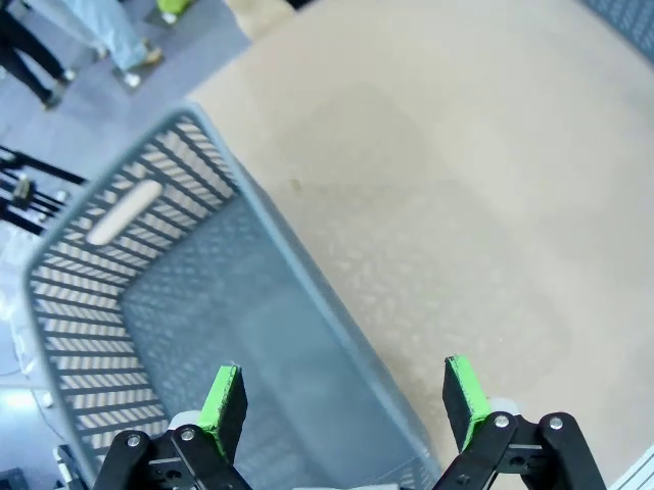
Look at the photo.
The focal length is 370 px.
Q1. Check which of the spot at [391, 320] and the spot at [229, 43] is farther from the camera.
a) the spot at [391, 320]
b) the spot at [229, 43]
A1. b) the spot at [229, 43]

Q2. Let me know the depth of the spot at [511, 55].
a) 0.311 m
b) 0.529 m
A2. a) 0.311 m

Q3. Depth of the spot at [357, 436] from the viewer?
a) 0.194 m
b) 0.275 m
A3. b) 0.275 m

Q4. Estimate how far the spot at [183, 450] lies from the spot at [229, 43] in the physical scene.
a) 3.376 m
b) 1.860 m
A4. b) 1.860 m

